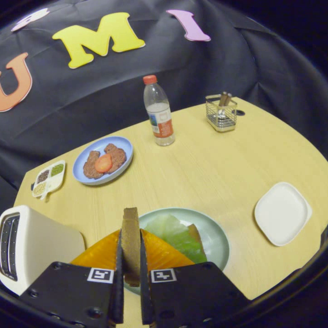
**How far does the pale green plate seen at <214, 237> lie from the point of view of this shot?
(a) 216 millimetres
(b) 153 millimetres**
a

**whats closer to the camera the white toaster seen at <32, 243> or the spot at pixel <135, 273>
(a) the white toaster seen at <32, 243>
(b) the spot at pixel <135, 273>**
b

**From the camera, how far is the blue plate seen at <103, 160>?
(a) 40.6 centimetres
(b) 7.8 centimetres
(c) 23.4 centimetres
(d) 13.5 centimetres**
a

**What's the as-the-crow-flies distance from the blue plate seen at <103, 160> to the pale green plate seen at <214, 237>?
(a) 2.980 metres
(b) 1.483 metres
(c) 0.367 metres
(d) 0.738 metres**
c

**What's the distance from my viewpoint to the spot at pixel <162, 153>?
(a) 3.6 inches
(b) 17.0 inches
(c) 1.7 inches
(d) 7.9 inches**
b

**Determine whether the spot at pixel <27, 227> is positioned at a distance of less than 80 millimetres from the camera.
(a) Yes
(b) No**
b

